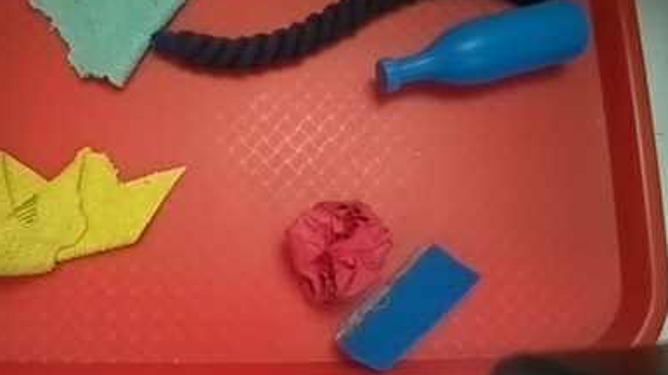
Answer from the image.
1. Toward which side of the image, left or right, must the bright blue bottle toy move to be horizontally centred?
Left
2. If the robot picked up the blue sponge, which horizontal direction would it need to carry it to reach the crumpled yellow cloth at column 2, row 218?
Left
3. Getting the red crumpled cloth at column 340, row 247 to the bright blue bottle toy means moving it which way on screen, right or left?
Right
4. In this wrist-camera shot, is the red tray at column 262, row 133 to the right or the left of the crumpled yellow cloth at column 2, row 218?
Right
